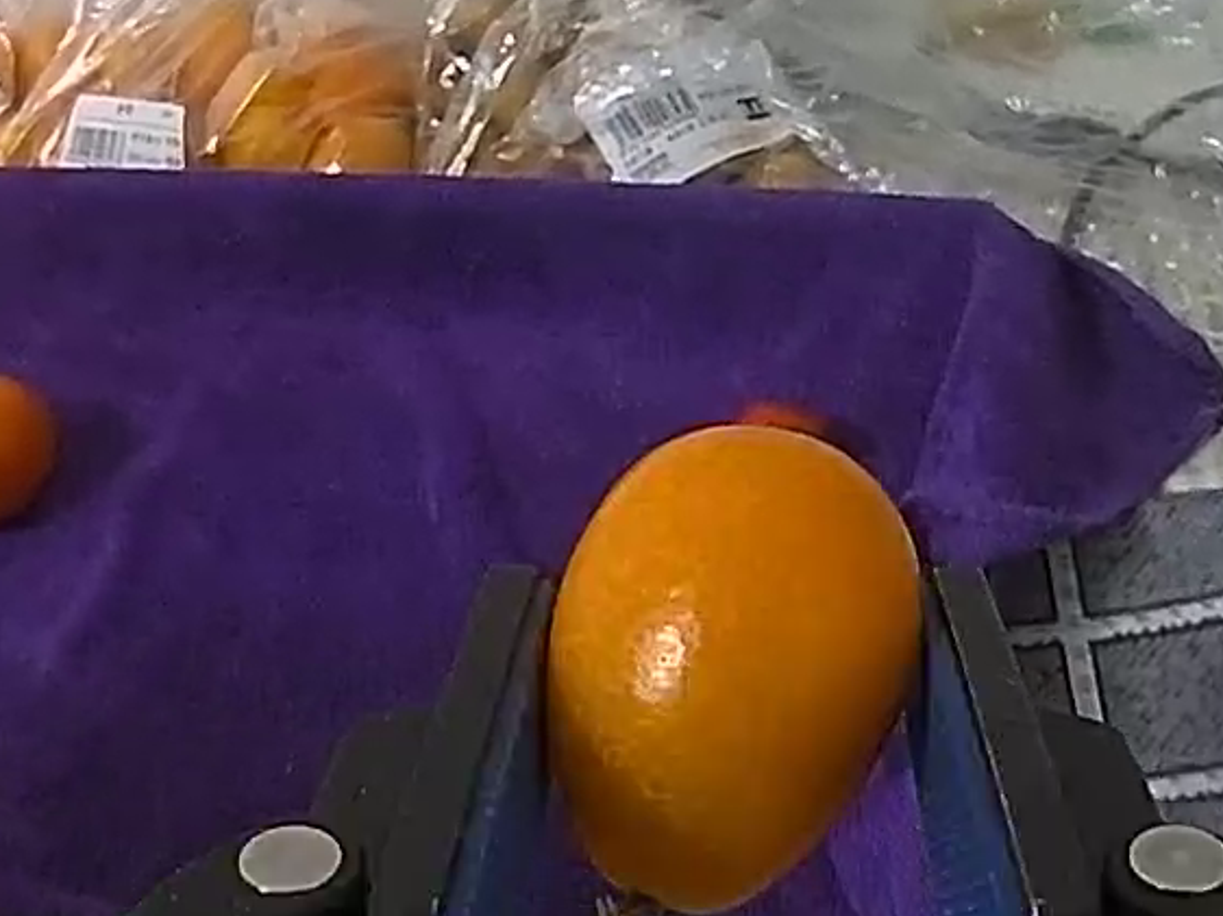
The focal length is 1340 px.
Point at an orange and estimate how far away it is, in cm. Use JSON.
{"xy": [736, 614], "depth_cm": 10.0}
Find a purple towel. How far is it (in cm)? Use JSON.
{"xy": [327, 399], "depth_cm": 32.7}
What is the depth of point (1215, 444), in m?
0.29
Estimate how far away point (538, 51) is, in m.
0.37
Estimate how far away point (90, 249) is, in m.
0.36
